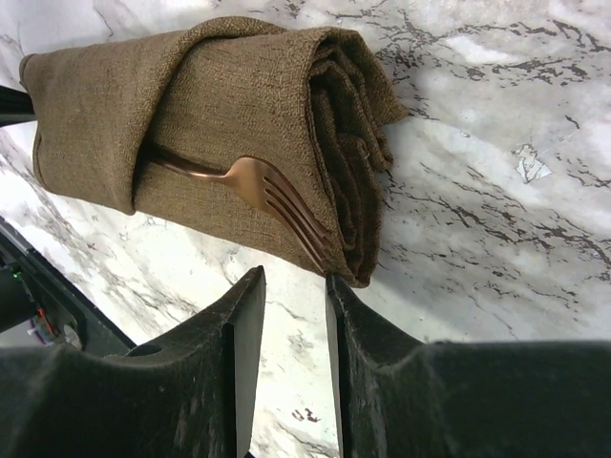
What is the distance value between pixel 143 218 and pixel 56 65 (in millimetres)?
97

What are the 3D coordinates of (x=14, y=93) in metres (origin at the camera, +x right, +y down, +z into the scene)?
(-0.179, -0.084, 0.225)

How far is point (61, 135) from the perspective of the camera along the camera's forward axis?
0.665ft

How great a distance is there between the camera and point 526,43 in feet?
0.335

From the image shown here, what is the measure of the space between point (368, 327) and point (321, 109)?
69mm

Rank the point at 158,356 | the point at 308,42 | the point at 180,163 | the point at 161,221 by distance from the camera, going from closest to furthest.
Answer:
the point at 158,356 < the point at 308,42 < the point at 180,163 < the point at 161,221

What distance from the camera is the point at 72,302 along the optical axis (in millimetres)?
385

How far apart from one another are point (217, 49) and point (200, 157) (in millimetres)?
45

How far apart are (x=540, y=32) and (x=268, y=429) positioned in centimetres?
26.2

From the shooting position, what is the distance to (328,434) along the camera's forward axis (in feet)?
0.724

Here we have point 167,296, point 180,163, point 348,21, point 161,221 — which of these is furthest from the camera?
point 167,296

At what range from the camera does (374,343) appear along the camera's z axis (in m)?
0.078

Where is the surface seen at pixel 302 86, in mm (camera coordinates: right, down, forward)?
(-2, -41, 105)

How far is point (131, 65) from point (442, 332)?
16.7 centimetres

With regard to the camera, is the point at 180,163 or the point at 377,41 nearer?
the point at 377,41

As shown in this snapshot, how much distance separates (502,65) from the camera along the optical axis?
0.351 feet

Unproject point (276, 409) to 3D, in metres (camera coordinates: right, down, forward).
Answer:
(-0.021, 0.116, 0.241)

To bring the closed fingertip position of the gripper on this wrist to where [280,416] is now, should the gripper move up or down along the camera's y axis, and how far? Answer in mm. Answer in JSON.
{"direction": "down", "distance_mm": 101}

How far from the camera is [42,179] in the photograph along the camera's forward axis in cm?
23.6

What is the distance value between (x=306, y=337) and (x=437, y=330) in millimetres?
73

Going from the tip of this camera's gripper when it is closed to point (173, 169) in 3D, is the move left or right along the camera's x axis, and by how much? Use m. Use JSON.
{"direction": "left", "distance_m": 0.053}

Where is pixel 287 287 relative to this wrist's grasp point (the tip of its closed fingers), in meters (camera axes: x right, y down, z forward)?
(-0.005, 0.009, 0.044)

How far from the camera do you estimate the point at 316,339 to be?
0.639ft

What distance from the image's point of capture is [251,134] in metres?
0.128

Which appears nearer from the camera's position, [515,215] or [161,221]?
[515,215]

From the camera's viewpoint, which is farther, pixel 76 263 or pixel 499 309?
pixel 76 263

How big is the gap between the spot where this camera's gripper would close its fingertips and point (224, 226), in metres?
0.043
